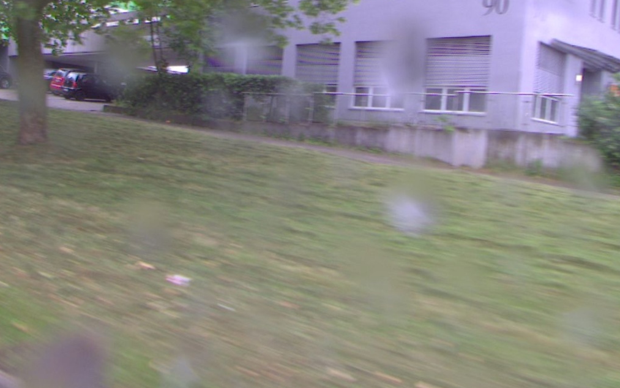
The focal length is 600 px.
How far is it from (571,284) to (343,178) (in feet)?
18.2

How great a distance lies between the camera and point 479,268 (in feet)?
17.7

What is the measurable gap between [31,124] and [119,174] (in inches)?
103

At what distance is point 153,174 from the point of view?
9501 mm

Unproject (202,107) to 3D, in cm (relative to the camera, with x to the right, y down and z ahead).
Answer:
(-401, -312, 2282)

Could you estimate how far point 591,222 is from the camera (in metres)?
7.47

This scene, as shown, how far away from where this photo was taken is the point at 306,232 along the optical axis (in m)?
6.46

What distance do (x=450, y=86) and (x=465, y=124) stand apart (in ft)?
4.31

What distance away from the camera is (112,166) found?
33.3 feet

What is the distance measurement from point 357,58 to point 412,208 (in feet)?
46.0

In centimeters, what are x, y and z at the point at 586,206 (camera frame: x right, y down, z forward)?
(428, 18, 910)

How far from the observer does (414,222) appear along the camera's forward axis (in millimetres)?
7047

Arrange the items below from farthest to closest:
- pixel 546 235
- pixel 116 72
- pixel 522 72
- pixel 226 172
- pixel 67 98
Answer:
1. pixel 116 72
2. pixel 67 98
3. pixel 522 72
4. pixel 226 172
5. pixel 546 235

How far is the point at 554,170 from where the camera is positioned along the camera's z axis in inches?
581

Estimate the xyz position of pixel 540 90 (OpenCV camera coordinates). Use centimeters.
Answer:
(704, -301, 1779)

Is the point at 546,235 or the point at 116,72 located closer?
the point at 546,235

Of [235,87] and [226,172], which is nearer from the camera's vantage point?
[226,172]

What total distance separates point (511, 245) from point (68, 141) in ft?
34.0

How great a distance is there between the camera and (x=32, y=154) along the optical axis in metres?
10.7

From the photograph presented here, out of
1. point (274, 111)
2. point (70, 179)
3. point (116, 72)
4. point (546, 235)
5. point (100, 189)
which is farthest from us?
point (116, 72)

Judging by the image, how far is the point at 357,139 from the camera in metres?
18.3

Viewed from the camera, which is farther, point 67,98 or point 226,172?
point 67,98

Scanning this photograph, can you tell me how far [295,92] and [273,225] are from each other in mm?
13555
